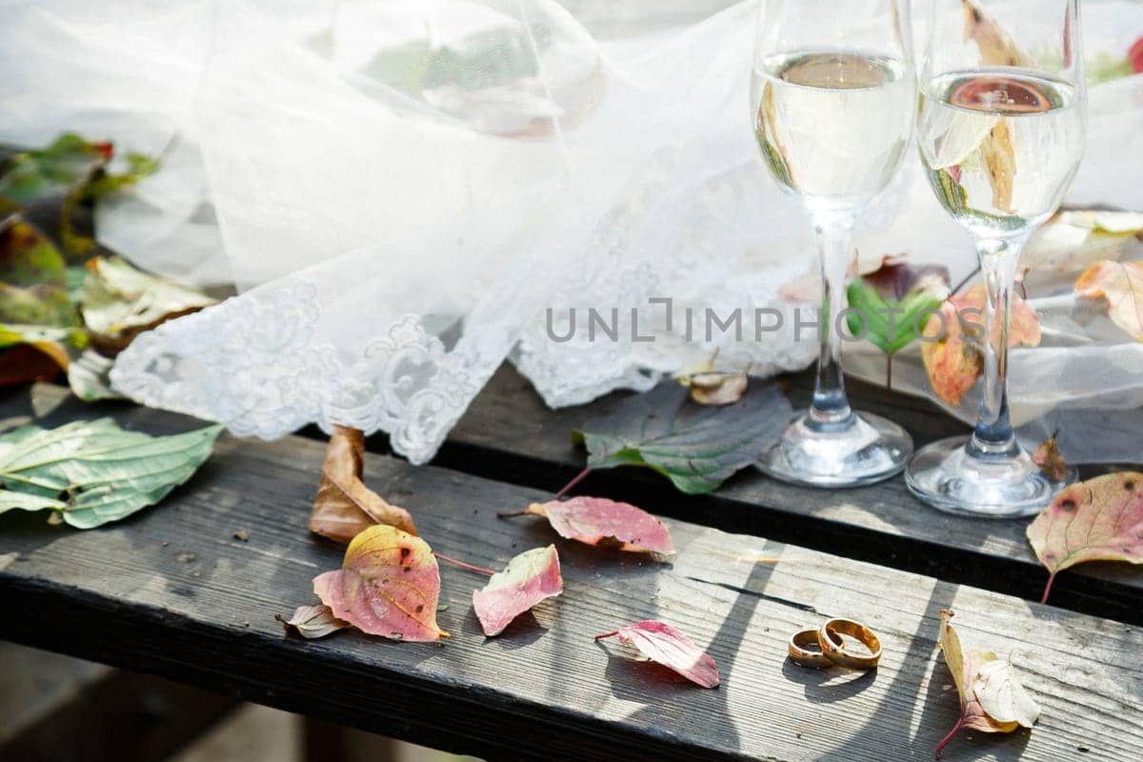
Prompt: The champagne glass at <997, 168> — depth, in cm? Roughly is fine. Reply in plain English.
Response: Depth: 79 cm.

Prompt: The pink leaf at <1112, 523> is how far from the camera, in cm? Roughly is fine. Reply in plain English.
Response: I'd estimate 83 cm.

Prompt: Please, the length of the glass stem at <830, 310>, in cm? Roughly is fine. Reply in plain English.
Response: It comes to about 8 cm.

